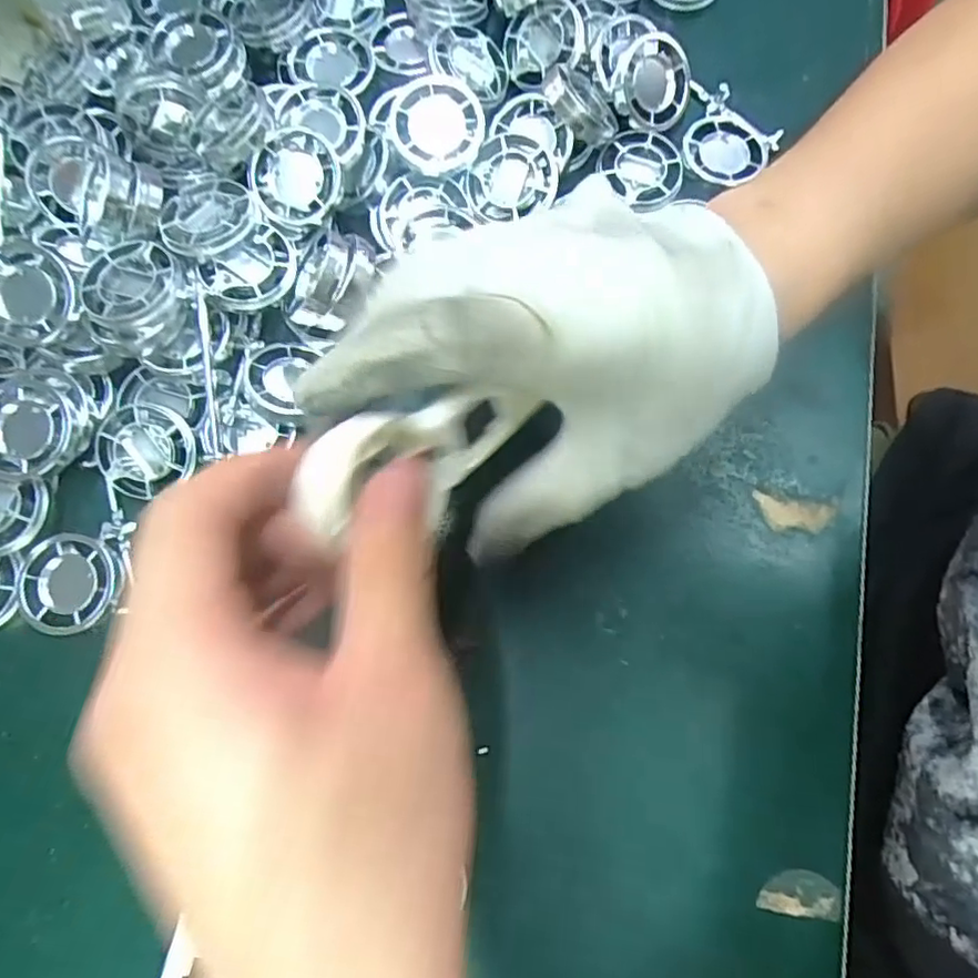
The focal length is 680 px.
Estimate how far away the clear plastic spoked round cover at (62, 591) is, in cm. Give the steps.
Opposite edges: (67, 533), (67, 636)
Physical span: about 4.0 cm
Span in pixels = 636 - 533 = 103 px
Distance = focal length * physical span / span in pixels = 680 * 4.0 / 103 = 26.4 cm
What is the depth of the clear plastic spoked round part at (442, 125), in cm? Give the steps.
Opposite edges: (436, 74), (436, 176)
Physical span: about 4.3 cm
Span in pixels = 176 - 74 = 102 px
Distance = focal length * physical span / span in pixels = 680 * 4.3 / 102 = 28.7 cm
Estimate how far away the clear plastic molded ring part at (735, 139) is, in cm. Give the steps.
Opposite edges: (724, 82), (724, 188)
Physical span: about 4.9 cm
Span in pixels = 188 - 82 = 106 px
Distance = focal length * physical span / span in pixels = 680 * 4.9 / 106 = 31.4 cm
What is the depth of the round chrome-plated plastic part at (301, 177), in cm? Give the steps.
Opposite edges: (294, 127), (294, 228)
Physical span: about 4.2 cm
Span in pixels = 228 - 127 = 101 px
Distance = focal length * physical span / span in pixels = 680 * 4.2 / 101 = 28.3 cm
